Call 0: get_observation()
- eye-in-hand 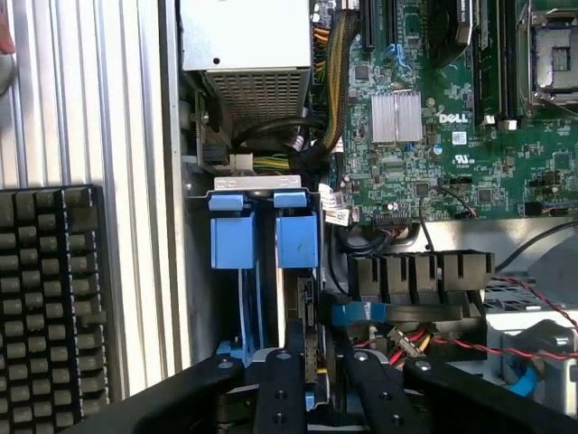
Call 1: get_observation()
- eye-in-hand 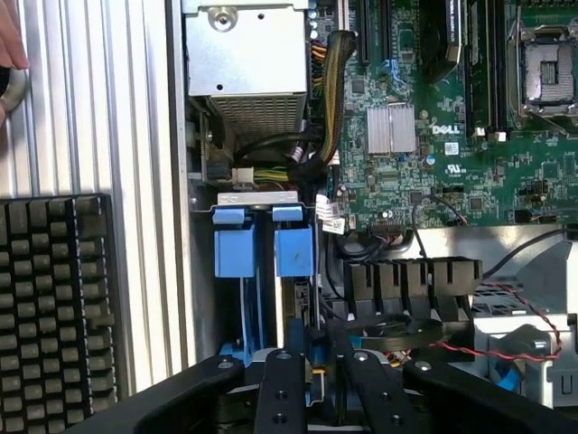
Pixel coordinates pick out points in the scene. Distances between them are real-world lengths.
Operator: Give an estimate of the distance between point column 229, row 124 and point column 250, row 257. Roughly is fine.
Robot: About 10 cm
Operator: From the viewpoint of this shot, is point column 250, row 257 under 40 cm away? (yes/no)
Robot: Yes
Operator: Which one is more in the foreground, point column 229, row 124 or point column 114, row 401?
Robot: Point column 229, row 124
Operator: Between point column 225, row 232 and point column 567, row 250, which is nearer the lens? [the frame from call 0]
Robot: Point column 225, row 232
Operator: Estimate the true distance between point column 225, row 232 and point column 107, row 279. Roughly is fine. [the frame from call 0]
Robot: About 21 cm
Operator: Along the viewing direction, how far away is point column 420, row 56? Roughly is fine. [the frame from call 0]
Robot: About 32 cm
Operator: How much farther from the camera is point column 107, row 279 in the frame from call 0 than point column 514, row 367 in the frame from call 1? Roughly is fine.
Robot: 11 cm
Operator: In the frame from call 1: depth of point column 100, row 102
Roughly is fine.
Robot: About 35 cm
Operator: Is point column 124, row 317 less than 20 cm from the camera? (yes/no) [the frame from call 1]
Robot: No
